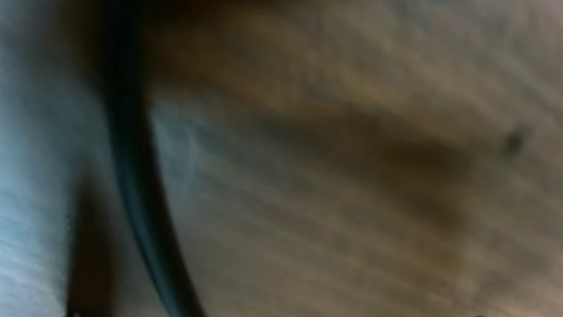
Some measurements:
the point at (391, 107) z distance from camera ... 7cm
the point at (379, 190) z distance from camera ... 8cm
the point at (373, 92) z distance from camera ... 6cm
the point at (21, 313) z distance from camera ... 9cm
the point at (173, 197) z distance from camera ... 7cm
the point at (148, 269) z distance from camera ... 9cm
